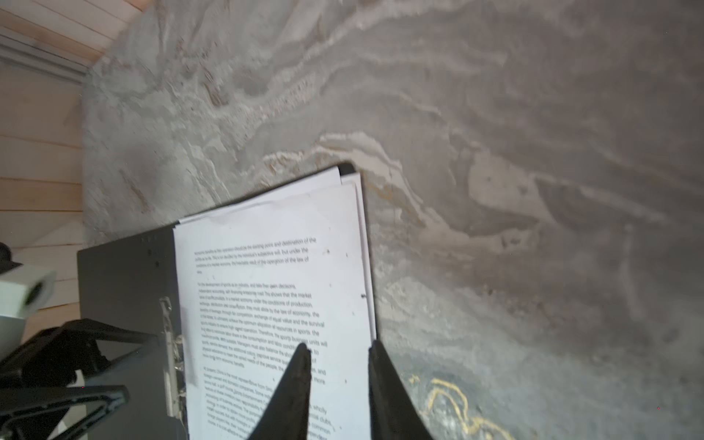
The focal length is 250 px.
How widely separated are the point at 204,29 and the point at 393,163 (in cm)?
23.1

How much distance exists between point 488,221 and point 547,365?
0.06 m

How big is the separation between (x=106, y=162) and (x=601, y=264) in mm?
568

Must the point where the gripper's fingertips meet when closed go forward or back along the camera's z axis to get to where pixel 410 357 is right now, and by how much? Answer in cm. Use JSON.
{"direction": "forward", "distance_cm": 3.3}

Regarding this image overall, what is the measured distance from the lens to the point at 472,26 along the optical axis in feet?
0.36

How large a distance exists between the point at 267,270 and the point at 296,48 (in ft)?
0.48

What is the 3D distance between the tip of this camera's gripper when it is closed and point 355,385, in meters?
0.06

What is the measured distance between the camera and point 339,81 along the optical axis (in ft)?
0.49

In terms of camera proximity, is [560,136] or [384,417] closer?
[384,417]

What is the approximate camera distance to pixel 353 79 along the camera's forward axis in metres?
0.14

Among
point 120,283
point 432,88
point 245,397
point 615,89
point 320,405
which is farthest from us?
point 120,283

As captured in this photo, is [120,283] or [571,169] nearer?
[571,169]

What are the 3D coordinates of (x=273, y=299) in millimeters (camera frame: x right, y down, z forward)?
(-45, 56, 178)

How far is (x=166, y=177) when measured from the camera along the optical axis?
278mm

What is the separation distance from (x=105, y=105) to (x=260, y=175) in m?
0.40

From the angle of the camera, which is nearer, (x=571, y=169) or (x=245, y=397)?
(x=571, y=169)

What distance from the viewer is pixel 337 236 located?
147 mm

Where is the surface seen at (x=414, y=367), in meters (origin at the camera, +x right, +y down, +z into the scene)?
(0.040, 0.073, 0.126)

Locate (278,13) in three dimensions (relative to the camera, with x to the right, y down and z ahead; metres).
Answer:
(-0.042, -0.137, 0.178)

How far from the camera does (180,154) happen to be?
26.0 cm

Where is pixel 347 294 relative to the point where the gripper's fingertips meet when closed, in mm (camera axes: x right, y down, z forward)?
(7, -7, 49)

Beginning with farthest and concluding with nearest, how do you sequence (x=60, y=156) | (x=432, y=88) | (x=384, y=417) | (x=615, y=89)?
(x=60, y=156) > (x=432, y=88) > (x=615, y=89) > (x=384, y=417)

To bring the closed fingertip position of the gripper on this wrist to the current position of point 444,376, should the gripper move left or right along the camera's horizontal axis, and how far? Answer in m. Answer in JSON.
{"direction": "right", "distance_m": 0.053}

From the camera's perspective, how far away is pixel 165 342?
269 mm

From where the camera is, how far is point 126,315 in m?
0.31

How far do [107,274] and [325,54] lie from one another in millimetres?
399

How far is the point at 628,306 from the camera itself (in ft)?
0.28
